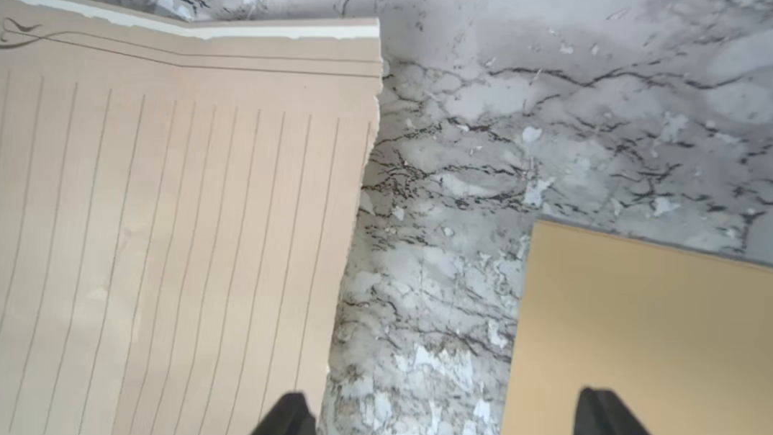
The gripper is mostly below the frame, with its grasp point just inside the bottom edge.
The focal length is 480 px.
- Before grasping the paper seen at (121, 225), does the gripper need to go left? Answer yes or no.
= yes
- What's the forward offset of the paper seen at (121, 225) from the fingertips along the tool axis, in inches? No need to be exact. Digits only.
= 4
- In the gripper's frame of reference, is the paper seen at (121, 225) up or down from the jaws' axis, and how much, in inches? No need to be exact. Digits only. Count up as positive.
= -1
